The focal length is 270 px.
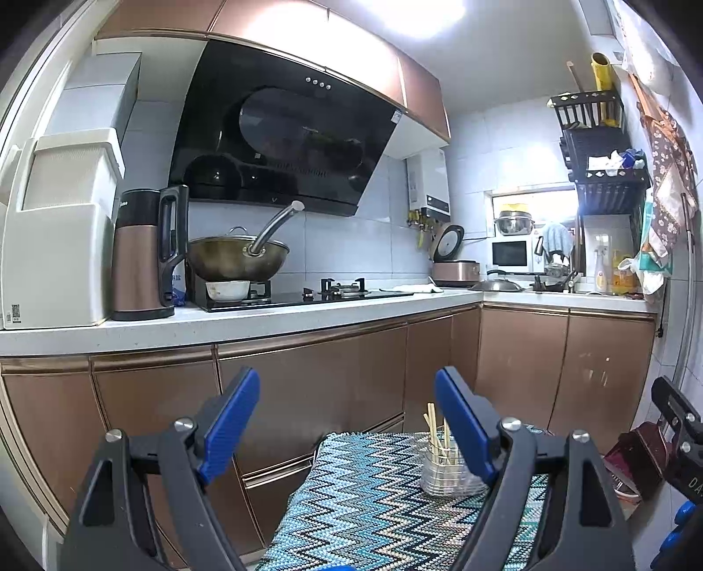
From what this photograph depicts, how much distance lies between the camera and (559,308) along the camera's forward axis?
0.89 m

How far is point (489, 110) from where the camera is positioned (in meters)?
1.49

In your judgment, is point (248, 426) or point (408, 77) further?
point (408, 77)

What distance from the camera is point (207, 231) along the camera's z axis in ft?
3.09

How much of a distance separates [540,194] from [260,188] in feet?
5.64

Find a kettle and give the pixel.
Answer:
(145, 255)

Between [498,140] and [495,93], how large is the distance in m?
0.37

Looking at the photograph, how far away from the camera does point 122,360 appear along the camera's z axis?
1.111ft

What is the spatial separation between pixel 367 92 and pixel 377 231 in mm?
798

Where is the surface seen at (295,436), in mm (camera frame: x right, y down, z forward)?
(-127, 341, 581)

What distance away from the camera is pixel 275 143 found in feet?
2.52

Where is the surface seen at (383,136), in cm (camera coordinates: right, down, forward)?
(16.0, -72.5, 106.6)

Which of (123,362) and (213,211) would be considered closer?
(123,362)

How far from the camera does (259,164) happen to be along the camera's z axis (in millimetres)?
892

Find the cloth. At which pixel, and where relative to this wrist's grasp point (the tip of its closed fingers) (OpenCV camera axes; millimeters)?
(374,505), offset (48, 353, 256)

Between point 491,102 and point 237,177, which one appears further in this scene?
point 491,102

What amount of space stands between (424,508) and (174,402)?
19.80 inches

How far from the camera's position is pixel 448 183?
1.85m

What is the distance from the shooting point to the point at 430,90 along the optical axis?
3.868ft
